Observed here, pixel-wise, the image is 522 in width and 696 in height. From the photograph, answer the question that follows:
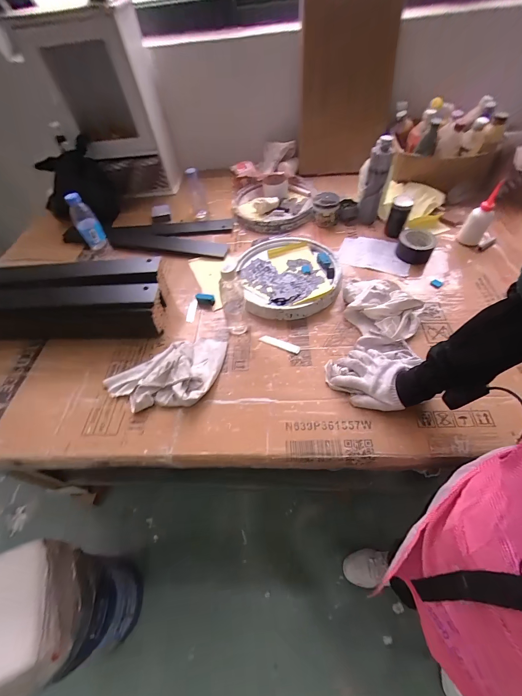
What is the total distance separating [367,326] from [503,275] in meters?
0.427

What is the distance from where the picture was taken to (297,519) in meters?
1.075

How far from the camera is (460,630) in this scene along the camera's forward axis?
41.3 centimetres

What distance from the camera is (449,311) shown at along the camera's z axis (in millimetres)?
699

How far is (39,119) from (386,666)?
6.536ft

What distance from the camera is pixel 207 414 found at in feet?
1.961

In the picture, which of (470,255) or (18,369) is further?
(470,255)

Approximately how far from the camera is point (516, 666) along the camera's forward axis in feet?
1.047

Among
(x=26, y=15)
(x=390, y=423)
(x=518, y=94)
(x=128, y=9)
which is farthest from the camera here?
(x=518, y=94)

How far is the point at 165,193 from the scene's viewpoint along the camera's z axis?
1.144m

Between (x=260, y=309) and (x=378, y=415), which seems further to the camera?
(x=260, y=309)

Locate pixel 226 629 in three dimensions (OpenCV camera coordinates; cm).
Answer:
(-10.8, 87.8, 93.2)

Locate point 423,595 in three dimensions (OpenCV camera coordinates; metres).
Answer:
(0.269, 0.410, 0.493)

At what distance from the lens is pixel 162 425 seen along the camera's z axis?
1.943 ft

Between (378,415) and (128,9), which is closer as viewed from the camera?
(378,415)

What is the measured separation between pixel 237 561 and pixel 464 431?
887mm

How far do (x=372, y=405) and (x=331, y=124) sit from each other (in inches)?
39.54

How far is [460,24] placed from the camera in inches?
38.25

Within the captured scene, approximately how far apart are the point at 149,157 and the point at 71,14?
1.130ft

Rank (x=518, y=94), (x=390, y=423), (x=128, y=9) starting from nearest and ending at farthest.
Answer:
(x=390, y=423) → (x=128, y=9) → (x=518, y=94)

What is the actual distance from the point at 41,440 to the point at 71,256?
2.228 ft

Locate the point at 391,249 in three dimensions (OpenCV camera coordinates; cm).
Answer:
(37.0, -27.9, 84.3)

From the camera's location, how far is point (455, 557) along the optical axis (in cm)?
39.8
